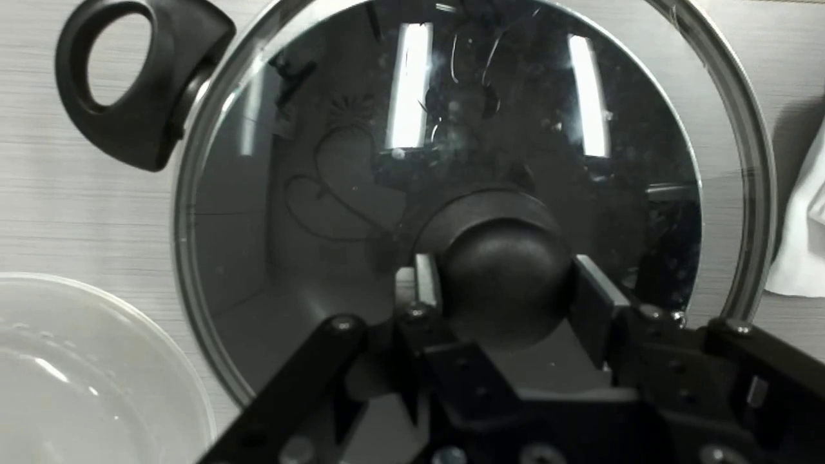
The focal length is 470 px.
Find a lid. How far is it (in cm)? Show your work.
Position in the image: (557, 116)
Endpoints: (175, 216), (758, 117)
Size in the image = √((758 − 175)² + (216 − 117)²) = 591 px
Actual size ≈ 24.2 cm
Depth = focal length × actual size ÷ size in the image = 470 × 24.2 ÷ 591 = 19.2 cm
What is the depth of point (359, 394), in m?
0.115
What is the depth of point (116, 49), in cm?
30.0
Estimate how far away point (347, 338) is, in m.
0.112
